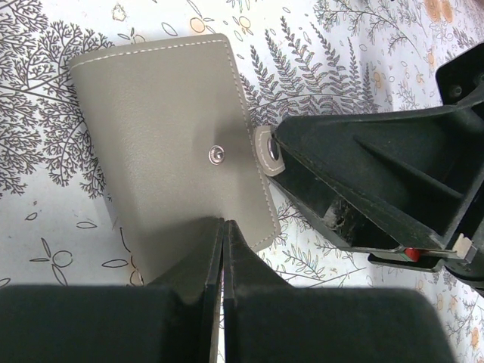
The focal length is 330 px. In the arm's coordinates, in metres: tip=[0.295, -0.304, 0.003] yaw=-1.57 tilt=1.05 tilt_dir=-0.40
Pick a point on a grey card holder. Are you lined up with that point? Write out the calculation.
Grey card holder: pixel (159, 88)
Where the gripper would land if it went straight down: (206, 224)
Gap right in the image: about -0.029 m
Gap up in the image: about 0.061 m
Image right, in the arm's axes = (cos(yaw), sin(yaw)) = (cos(-1.57), sin(-1.57)) = (0.001, -1.000)
Image up, in the arm's axes = (-sin(yaw), cos(yaw)) = (1.000, 0.001)
Move = gap right * image right + gap up * image up = -0.029 * (0.001, -1.000) + 0.061 * (1.000, 0.001) = (0.061, 0.029) m
New position = tip + move = (0.295, -0.304) + (0.061, 0.029) = (0.356, -0.275) m
Length of the move = sqrt(0.061^2 + 0.029^2) = 0.068 m
Lined up (within 0.02 m)? 0.068 >= 0.02, so no
